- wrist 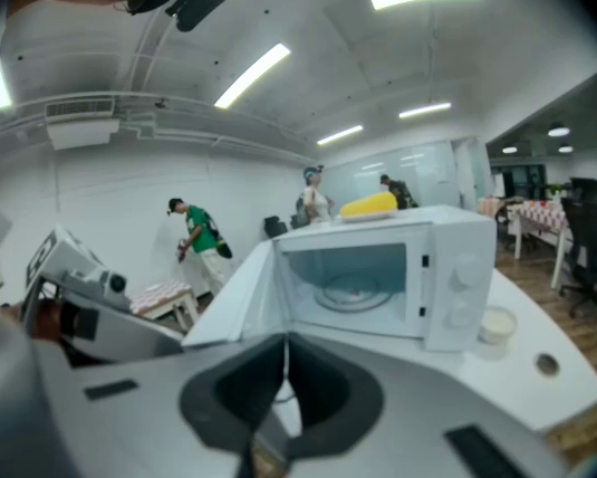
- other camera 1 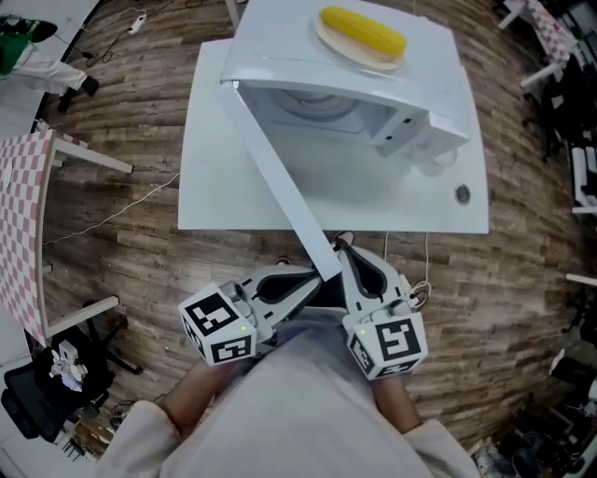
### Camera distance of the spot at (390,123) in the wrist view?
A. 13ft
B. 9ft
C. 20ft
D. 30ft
A

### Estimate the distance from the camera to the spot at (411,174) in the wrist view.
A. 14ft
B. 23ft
A

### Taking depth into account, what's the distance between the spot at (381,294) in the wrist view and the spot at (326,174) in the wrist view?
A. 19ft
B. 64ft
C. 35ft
A

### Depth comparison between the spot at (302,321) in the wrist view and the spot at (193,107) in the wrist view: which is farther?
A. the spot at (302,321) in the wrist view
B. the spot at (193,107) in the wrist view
B

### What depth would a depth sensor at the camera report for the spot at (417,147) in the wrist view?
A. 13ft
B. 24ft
A

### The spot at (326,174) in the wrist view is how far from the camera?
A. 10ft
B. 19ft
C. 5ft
B

